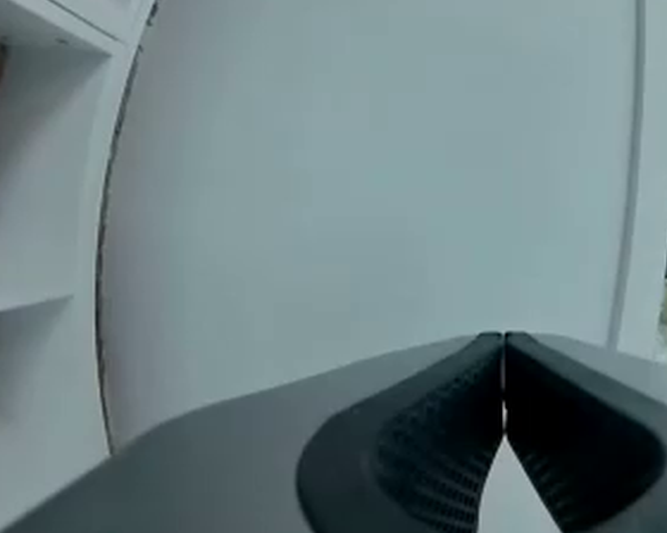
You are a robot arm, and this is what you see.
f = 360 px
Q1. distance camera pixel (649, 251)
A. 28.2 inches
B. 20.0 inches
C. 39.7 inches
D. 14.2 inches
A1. B. 20.0 inches

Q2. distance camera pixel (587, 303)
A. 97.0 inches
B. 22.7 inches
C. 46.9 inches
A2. B. 22.7 inches

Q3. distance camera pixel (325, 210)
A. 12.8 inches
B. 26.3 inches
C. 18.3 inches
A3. B. 26.3 inches

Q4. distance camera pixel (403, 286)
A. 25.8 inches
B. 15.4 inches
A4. A. 25.8 inches

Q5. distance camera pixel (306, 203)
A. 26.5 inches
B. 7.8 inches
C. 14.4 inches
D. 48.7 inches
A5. A. 26.5 inches

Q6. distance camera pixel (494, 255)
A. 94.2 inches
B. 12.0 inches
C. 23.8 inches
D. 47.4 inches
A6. C. 23.8 inches

